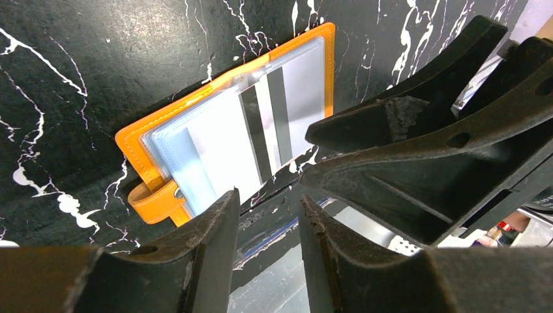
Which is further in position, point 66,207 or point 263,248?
point 263,248

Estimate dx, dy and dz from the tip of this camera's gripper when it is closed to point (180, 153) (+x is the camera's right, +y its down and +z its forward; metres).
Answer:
(-0.049, -0.021, 0.010)

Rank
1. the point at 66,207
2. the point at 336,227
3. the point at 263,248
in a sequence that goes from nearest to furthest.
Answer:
1. the point at 336,227
2. the point at 66,207
3. the point at 263,248

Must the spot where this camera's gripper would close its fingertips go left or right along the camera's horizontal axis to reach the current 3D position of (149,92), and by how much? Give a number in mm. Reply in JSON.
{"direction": "left", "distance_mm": 60}

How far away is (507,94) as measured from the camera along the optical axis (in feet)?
0.38

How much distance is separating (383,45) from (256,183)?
17.4 cm

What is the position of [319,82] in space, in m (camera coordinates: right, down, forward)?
(0.036, -0.058, 0.212)

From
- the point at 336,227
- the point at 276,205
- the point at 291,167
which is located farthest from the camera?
the point at 276,205

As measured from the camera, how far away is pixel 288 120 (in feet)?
0.69

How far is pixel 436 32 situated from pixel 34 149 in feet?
1.24

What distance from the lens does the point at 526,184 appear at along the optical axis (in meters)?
0.13

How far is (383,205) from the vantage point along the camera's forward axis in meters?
0.16

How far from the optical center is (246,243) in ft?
0.94

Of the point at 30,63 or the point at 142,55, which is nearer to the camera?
the point at 30,63

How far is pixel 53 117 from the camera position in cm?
12.2

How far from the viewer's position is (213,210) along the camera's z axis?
10.8 centimetres

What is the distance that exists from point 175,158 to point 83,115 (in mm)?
49

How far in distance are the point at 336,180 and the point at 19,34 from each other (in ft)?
0.49

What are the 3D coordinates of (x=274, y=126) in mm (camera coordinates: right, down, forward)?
(2, -24, 204)

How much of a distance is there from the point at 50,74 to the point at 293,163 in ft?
0.62

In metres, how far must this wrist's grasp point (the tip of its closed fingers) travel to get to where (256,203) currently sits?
0.12

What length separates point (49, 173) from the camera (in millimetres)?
133

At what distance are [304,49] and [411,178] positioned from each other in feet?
0.34

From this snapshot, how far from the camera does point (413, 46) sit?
0.979ft

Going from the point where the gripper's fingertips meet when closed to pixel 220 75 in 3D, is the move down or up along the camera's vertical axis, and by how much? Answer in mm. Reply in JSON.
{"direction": "up", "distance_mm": 67}

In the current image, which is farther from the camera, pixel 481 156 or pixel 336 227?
pixel 481 156

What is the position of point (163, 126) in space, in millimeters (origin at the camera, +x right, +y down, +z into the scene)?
(-56, -17, 146)
